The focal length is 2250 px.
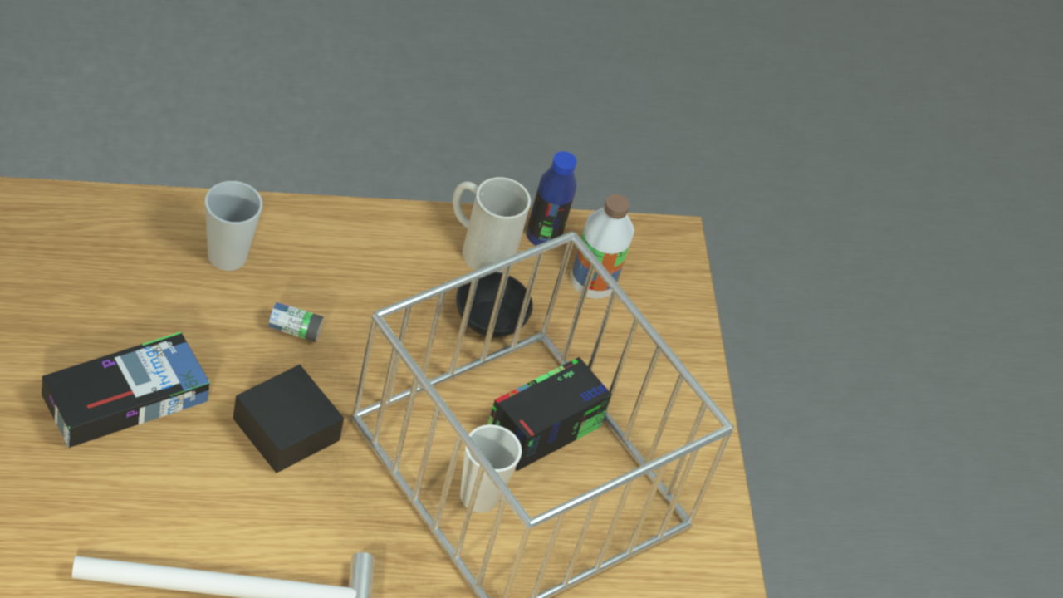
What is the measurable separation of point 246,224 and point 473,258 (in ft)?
1.011

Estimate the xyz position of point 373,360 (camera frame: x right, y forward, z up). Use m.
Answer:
(-0.195, 2.766, -0.076)

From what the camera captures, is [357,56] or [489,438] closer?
[489,438]

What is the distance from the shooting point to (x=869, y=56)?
4.652 metres

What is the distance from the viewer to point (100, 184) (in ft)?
9.395

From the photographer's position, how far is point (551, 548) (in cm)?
248.8

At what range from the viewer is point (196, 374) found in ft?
8.710

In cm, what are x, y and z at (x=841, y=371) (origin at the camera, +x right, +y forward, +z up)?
(56.6, 410.1, -13.3)

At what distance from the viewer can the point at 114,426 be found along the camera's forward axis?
8.594 ft

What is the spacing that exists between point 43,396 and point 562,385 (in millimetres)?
614

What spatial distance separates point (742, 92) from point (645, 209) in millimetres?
407

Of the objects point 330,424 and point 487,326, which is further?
point 487,326

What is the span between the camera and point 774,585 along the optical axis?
3.777 meters

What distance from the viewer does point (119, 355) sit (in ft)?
8.700

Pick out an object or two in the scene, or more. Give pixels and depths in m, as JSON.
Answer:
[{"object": "bottle", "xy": [605, 244], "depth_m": 2.814}, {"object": "cup", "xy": [500, 457], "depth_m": 2.640}]

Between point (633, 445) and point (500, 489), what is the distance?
1.156 ft

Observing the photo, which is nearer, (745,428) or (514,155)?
(745,428)

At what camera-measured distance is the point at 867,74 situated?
181.74 inches
